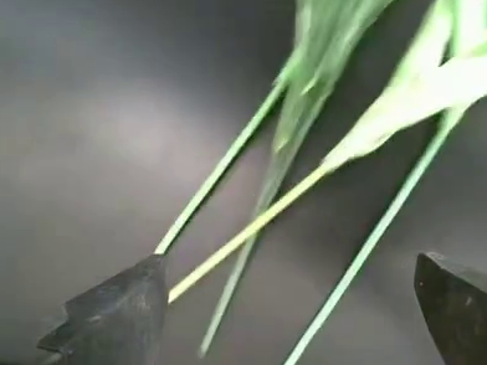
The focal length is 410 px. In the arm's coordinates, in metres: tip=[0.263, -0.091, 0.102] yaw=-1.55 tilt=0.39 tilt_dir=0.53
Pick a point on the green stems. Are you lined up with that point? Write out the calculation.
Green stems: at (358, 258)
Where the gripper would land: (322, 232)
Gap right in the picture ≈ 0.018 m
Gap up in the picture ≈ -0.012 m
Picture right, in the arm's axes = (cos(yaw), sin(yaw)) = (cos(-1.55), sin(-1.55)) = (0.021, -1.000)
Picture up, in the arm's axes = (-sin(yaw), cos(yaw)) = (1.000, 0.021)
Move = gap right × picture right + gap up × picture up = 0.018 × (0.021, -1.000) + (-0.012) × (1.000, 0.021) = (-0.012, -0.018) m
Goal = tip + move = (0.263, -0.091) + (-0.012, -0.018) = (0.251, -0.109) m
Distance to move = √((-0.012)² + (-0.018)²) = 0.022 m
Lined up (within 0.02 m)? 0.022 ≥ 0.02, so no
